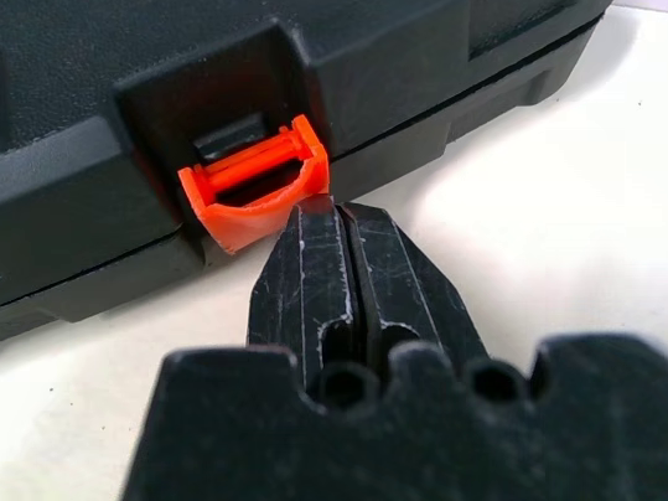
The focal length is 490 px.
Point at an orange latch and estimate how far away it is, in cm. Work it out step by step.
Location: (234, 225)
Endpoints: (197, 216), (325, 152)
Apparent size = √((325 − 197)² + (216 − 152)²) = 143 px
True size ≈ 2.8 cm
Distance = focal length × true size ÷ apparent size = 490 × 2.8 ÷ 143 = 9.6 cm
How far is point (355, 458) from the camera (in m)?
0.048
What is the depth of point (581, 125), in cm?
13.1
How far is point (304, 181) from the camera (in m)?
0.098
